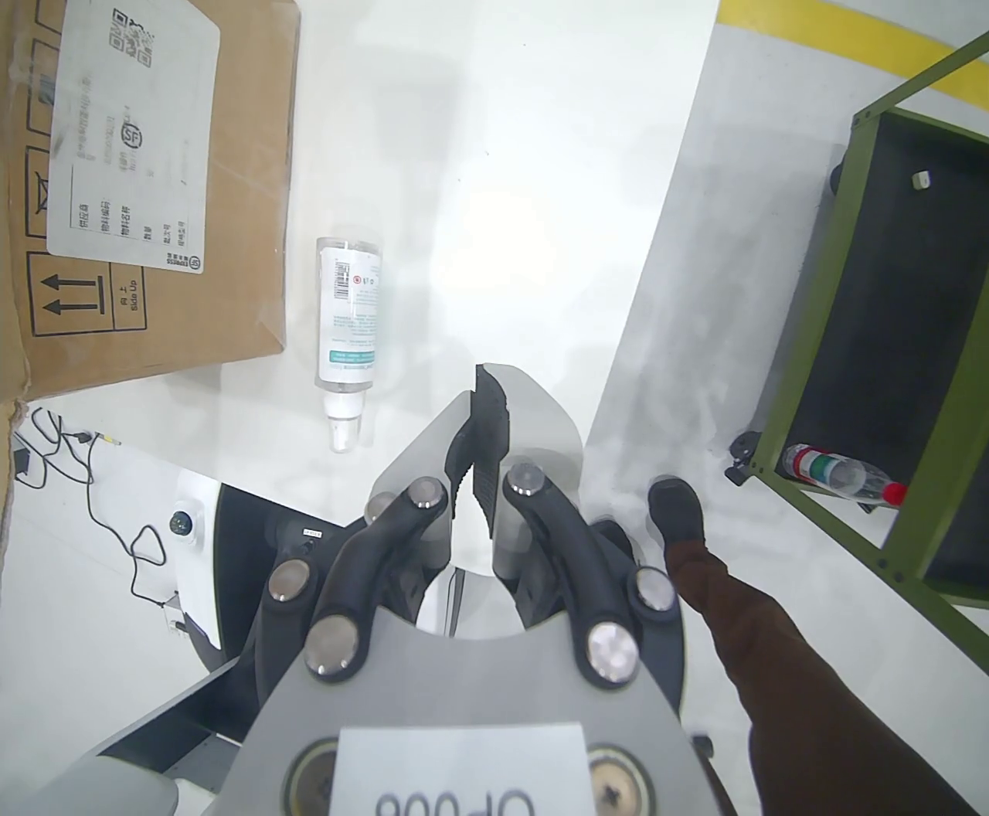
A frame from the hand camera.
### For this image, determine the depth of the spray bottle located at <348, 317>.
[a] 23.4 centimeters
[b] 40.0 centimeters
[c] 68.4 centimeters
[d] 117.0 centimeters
a

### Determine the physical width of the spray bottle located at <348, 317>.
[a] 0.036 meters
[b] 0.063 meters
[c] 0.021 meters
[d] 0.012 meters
a

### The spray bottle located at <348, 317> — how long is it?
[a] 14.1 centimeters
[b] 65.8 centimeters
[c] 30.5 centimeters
a

